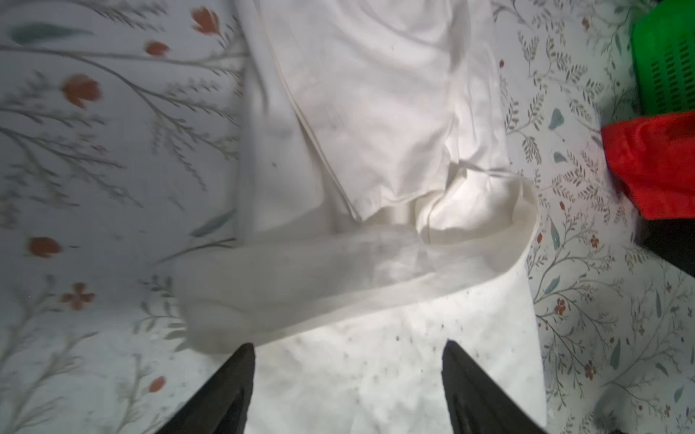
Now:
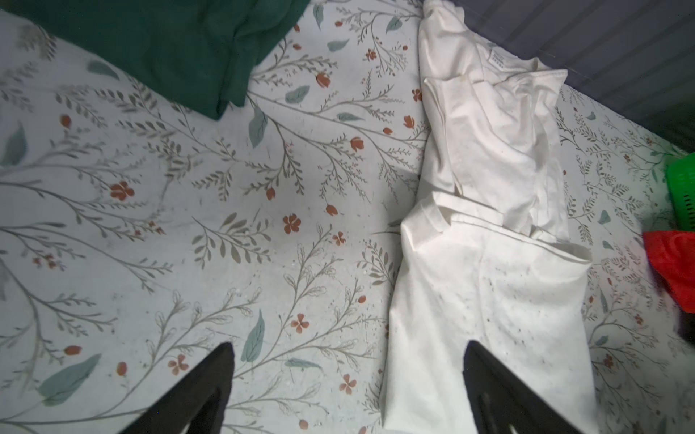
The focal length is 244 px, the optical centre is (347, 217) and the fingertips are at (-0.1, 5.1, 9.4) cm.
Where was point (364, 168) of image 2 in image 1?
[112, 140]
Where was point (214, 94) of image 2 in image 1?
out of view
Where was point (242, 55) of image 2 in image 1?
out of view
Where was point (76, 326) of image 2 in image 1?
out of view
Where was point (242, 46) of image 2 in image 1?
out of view
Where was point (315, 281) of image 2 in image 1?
[37, 396]
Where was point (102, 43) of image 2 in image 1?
out of view
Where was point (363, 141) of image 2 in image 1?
[98, 81]
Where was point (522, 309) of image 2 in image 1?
[444, 297]
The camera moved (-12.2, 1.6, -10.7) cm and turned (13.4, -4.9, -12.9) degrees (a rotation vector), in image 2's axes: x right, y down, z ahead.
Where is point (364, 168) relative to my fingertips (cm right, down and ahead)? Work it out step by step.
Match in image 1: (112, 140)
Lens distortion: small
Without the rotation = (112, 140) rotated by (-13.4, 4.9, 12.9) degrees = (175, 161)
Disparity in x = 175 - 364 = -189 px
Pixels from centre = 175 - 347 = -172 px
Depth = (focal length · move right - pixels from centre · move ahead) / disparity = (244 · (-12.2) - (-172) · (-10.7)) / (-189) = (-2976.8 - 1840.4) / (-189) = -4817.2 / (-189) = 25.5 cm
Right of the camera ≈ 1.7 cm
Down from the camera ≈ -4.8 cm
Offset = (right, down, depth) - fingertips = (1.7, -4.8, 25.5) - (-0.1, 5.1, 9.4) = (1.8, -9.9, 16.1) cm
Would the fingertips close on that exact spot? no
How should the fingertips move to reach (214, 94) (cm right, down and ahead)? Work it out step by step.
Match in image 1: out of view, so can't triangulate
Depth ≈ 20.5 cm
Right of the camera ≈ -11.2 cm
Down from the camera ≈ -9.7 cm
Offset = (right, down, depth) - fingertips = (-11.2, -9.7, 20.5) - (-0.1, 5.1, 9.4) = (-11.1, -14.8, 11.1) cm
Would the fingertips close on that exact spot? no
